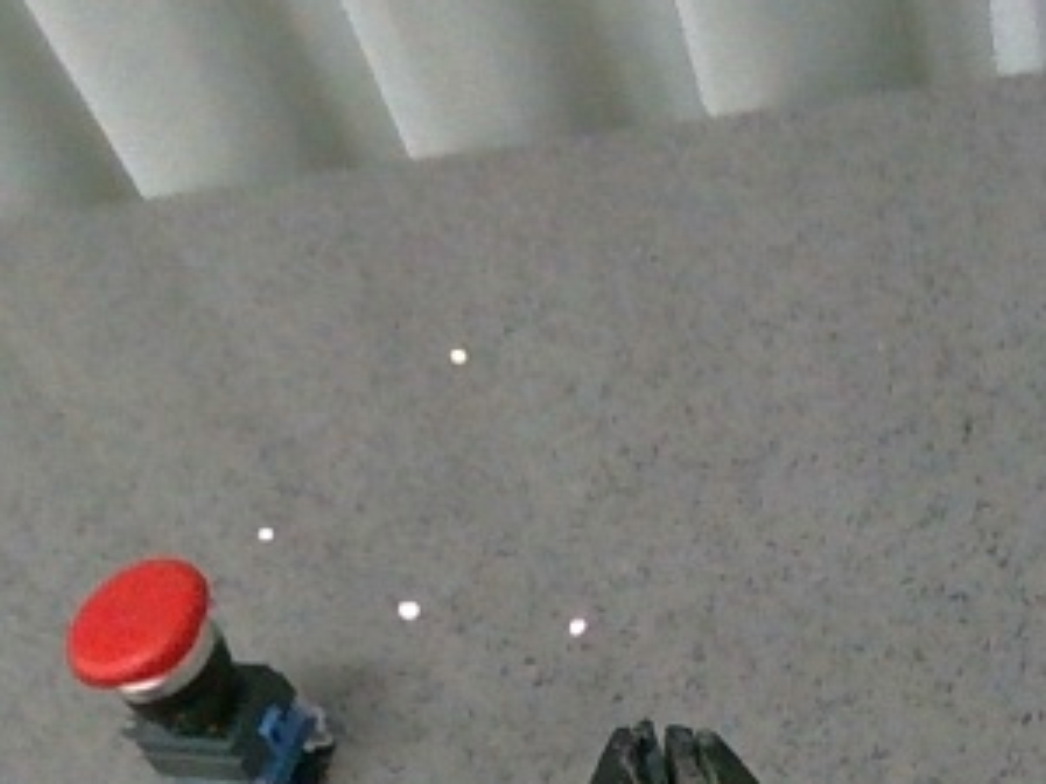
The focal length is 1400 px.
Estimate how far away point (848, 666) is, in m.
0.353
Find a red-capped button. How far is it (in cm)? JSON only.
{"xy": [138, 624], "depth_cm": 33.3}
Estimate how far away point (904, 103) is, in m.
0.531
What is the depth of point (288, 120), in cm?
68.3
